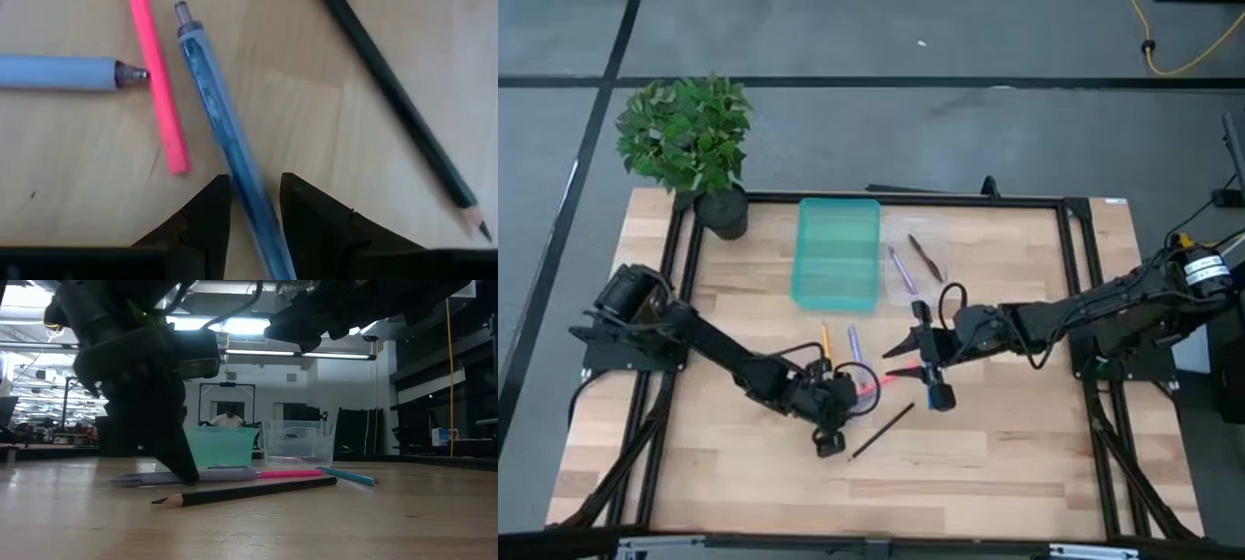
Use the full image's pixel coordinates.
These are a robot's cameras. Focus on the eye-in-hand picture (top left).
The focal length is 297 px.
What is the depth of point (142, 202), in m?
0.094
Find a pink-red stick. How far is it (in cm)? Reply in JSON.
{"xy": [154, 69], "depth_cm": 9.9}
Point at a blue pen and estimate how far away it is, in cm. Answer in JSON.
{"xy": [222, 129], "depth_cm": 9.7}
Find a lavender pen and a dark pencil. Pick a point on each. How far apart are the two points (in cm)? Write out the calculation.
Lavender pen: pixel (22, 72), depth ~ 9.3 cm
Dark pencil: pixel (396, 92), depth ~ 11.4 cm
Offset in the image plane ~ 13.2 cm
Depth offset = 11.4 - 9.3 = 2.1 cm
Distance = sqrt(offset in the image plane**2 + depth offset**2) = sqrt(13.2**2 + 2.1**2) = 13.4 cm
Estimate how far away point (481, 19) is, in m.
0.129
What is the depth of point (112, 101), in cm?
9.8
